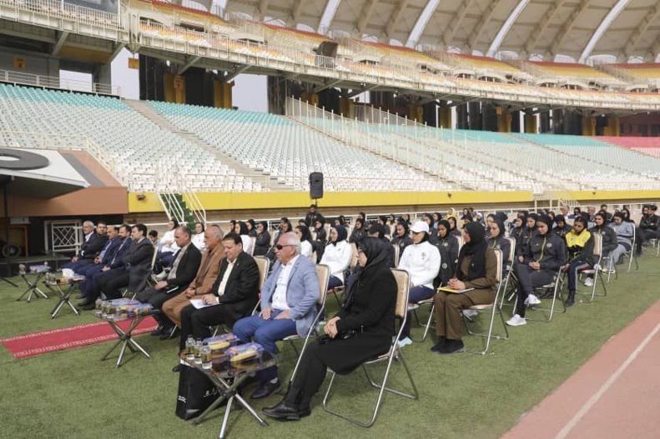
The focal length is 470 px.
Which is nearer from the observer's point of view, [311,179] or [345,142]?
[311,179]

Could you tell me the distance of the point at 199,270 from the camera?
5.79 metres

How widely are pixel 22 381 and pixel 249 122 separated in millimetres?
23556

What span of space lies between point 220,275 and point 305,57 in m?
30.5

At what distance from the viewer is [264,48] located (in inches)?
1265

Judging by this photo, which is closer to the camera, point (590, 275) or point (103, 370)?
point (103, 370)

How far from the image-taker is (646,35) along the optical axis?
50.3 metres

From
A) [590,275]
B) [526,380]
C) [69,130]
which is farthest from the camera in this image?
[69,130]

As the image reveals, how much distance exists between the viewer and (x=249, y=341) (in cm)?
449

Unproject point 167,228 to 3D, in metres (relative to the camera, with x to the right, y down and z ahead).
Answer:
(-4.85, 0.27, 14.00)

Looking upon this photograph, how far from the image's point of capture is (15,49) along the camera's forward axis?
2392 cm

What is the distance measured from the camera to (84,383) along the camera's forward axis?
14.7 ft

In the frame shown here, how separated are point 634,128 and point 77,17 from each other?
52.8 m

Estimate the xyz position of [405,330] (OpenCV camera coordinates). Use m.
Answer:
(0.89, 1.32, 5.59)

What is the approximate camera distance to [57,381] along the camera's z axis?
455 cm

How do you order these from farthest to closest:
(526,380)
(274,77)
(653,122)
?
(653,122), (274,77), (526,380)

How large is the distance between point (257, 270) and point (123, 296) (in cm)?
379

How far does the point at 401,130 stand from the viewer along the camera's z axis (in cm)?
3369

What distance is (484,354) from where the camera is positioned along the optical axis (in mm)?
5168

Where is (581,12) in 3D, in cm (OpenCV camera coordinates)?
(2479, -2043, 4638)

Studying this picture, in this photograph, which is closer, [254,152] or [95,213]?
[95,213]

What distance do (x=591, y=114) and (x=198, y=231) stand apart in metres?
49.3

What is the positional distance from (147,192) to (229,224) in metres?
2.58
